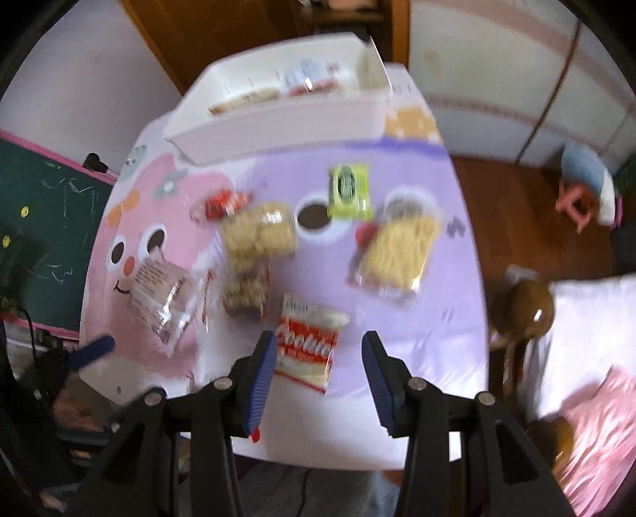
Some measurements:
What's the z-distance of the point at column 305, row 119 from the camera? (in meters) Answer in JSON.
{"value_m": 0.246}
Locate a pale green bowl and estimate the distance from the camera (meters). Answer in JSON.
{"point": null, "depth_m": null}
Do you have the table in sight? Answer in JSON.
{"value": true}
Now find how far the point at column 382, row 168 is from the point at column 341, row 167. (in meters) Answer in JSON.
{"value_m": 0.053}
